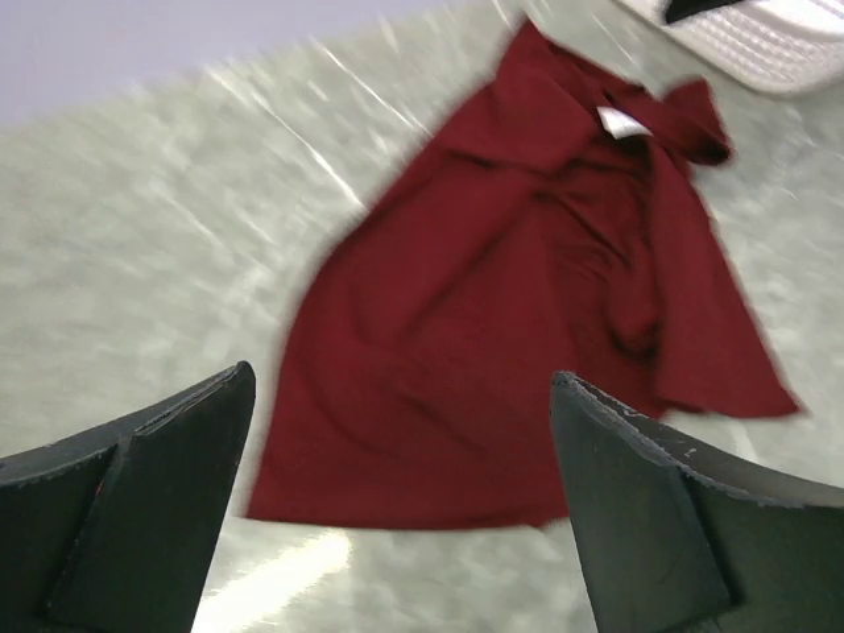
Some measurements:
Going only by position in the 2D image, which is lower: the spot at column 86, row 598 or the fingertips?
the spot at column 86, row 598
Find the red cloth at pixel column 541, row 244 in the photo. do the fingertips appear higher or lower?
lower
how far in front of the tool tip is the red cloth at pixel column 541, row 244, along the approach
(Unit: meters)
0.236 m
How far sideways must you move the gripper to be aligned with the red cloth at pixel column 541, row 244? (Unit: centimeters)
10.2 cm to the right
